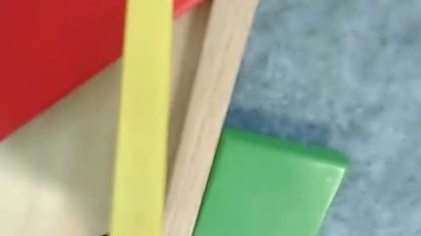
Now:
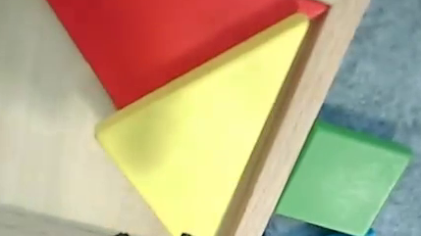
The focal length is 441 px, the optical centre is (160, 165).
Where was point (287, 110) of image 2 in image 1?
[185, 118]
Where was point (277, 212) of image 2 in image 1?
out of view
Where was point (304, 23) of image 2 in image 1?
[183, 9]
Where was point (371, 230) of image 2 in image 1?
out of view
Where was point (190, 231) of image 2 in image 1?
out of view
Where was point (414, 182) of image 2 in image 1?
[360, 194]
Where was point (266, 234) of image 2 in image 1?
out of view
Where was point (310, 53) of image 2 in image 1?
[202, 47]
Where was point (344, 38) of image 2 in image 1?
[241, 26]
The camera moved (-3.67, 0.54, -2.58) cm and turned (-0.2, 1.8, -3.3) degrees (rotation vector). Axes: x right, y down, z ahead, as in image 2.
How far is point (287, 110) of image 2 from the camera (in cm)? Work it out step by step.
Match in image 1: (185, 118)
Lens distortion: small
Corrected for the turn = (185, 118) rotated by (0.2, -1.8, 3.3) degrees = (174, 118)
Disparity in x = 174 − 287 = -113 px
Pixels from centre = 174 − 160 = 14 px
Depth = (focal length × move right − pixels from centre × move ahead) ÷ disparity = (441 × (-3.67) − 14 × (-2.58)) ÷ (-113) = (-1618.47 − (-36.12)) ÷ (-113) = -1582.35 ÷ (-113) = 14.0 cm
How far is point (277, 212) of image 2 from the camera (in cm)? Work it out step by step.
Match in image 1: out of view, so can't triangulate
Depth ≈ 15.7 cm
